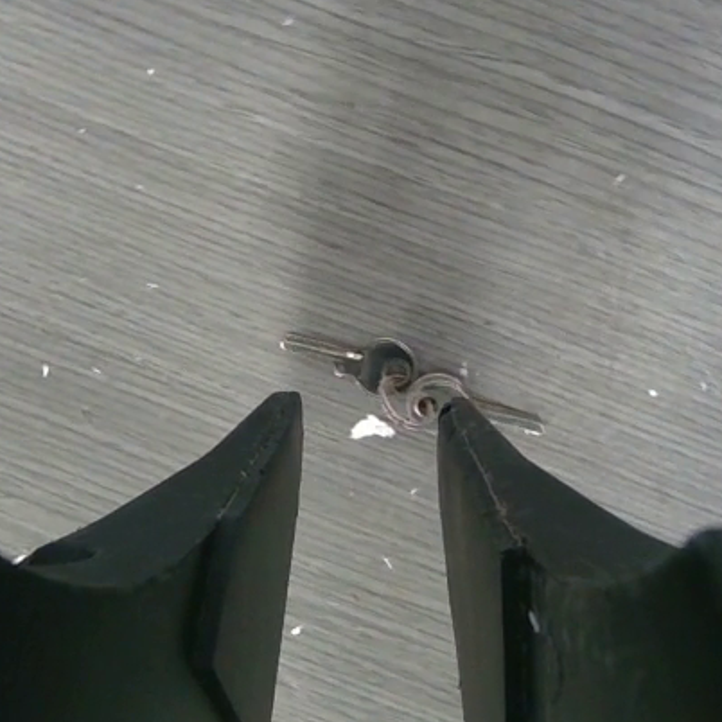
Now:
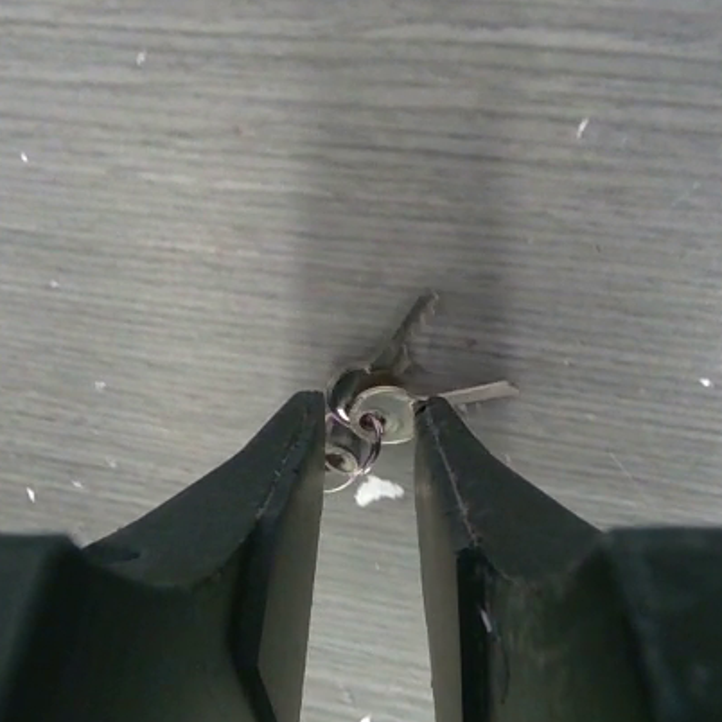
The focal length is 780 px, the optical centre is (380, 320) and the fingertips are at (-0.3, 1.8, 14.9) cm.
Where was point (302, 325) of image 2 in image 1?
[354, 276]
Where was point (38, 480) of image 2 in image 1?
[58, 359]
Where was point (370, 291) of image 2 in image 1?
[424, 264]
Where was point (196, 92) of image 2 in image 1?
[326, 63]
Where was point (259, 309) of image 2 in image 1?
[320, 254]
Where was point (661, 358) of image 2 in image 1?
[627, 367]
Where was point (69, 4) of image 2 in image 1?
out of view
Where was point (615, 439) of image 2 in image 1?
[573, 423]
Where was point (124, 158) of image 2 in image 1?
[244, 99]
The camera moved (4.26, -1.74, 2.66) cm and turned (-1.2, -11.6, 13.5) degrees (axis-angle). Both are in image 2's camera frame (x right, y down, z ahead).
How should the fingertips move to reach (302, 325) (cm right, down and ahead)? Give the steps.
Match in image 1: (354, 276)
Lens distortion: small
With the camera's turn undone = (354, 276) rotated by (1.2, 11.6, -13.5) degrees = (500, 248)
Disparity in x = 500 - 302 = 198 px
Pixels from centre = 500 - 380 = 120 px
Depth = (focal length * move right - pixels from centre * move ahead) / disparity = (780 * 4.26 - 120 * 2.66) / 198 = (3322.8 - 319.2) / 198 = 3003.6 / 198 = 15.2 cm
Right of the camera = (x - centre x) * depth / focal length = (302 - 380) * 15.2 / 780 = -1.5 cm
Down from the camera = (y - centre y) * depth / focal length = (325 - 320) * 15.2 / 780 = 0.1 cm
From the fingertips = (right, down, depth) - fingertips = (-1.5, 0.1, 15.2) - (-0.3, 1.8, 14.9) = (-1.2, -1.7, 0.3) cm
Between the fingers? maybe
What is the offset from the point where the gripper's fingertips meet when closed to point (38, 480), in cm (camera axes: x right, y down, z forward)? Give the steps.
Match in image 1: (58, 359)
Lens distortion: small
With the camera's turn undone = (58, 359) rotated by (1.2, 11.6, -13.5) degrees = (244, 393)
Disparity in x = 244 - 38 = 206 px
Pixels from centre = 244 - 380 = -136 px
Depth = (focal length * move right - pixels from centre * move ahead) / disparity = (780 * 4.26 - (-136) * 2.66) / 206 = (3322.8 - (-361.76)) / 206 = 3684.56 / 206 = 17.9 cm
Right of the camera = (x - centre x) * depth / focal length = (38 - 380) * 17.9 / 780 = -7.8 cm
Down from the camera = (y - centre y) * depth / focal length = (480 - 320) * 17.9 / 780 = 3.7 cm
From the fingertips = (right, down, depth) - fingertips = (-7.8, 3.7, 17.9) - (-0.3, 1.8, 14.9) = (-7.5, 1.9, 3.0) cm
Between the fingers? no
